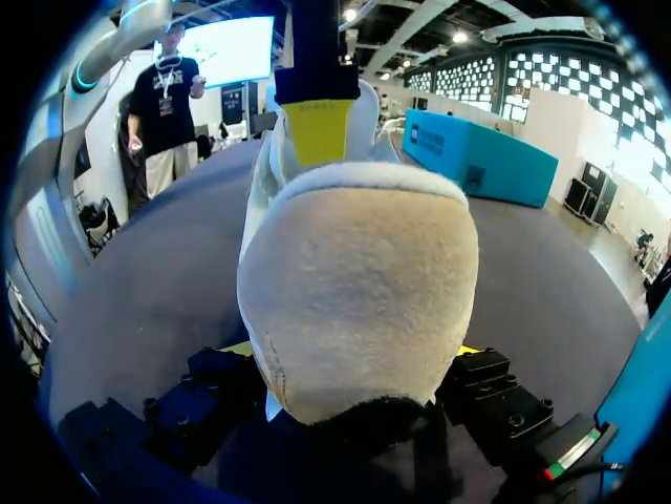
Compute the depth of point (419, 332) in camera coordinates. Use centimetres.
5.4
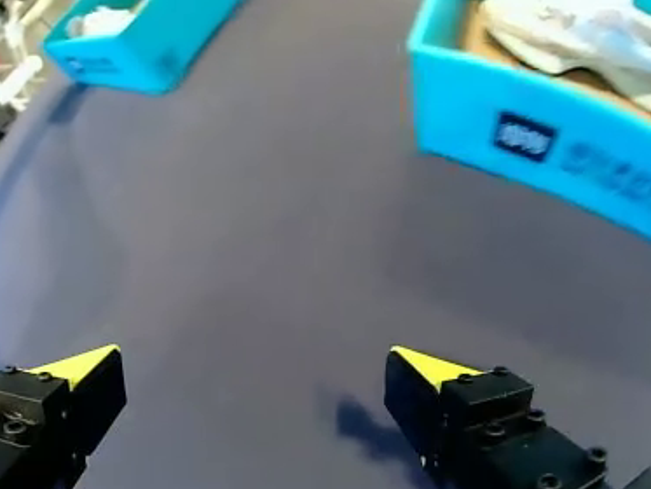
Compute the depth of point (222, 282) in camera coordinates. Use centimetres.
38.1
